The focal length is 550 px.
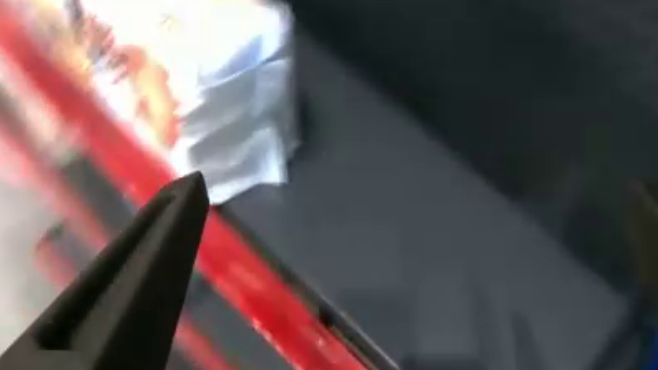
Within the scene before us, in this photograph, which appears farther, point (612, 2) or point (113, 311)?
point (612, 2)

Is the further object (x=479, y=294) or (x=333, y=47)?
(x=333, y=47)

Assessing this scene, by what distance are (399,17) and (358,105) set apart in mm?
102

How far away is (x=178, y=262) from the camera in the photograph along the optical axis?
0.357ft

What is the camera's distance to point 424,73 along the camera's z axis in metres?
0.399

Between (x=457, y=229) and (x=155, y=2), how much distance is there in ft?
0.666

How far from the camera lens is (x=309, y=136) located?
0.363 meters

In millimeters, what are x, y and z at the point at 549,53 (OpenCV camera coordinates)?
(172, -102, 420)

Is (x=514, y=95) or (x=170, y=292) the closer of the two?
(x=170, y=292)

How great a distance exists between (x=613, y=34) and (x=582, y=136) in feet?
0.289

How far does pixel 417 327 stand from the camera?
0.953 feet

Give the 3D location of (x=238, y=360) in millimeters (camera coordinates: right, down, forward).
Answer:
(-112, 222, 690)

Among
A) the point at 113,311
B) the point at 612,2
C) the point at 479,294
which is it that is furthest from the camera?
the point at 612,2

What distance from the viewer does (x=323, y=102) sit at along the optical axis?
380 millimetres

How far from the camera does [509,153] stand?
0.360m

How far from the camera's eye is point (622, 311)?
29.9 cm

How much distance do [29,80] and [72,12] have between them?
0.148m

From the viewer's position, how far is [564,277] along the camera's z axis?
31.0cm

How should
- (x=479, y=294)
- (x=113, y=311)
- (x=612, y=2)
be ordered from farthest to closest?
(x=612, y=2) > (x=479, y=294) > (x=113, y=311)

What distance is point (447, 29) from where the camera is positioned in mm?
430

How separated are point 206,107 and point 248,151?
0.060 meters

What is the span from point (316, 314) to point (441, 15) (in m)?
0.267

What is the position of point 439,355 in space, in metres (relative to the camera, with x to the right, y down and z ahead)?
(0.059, 0.090, 0.282)
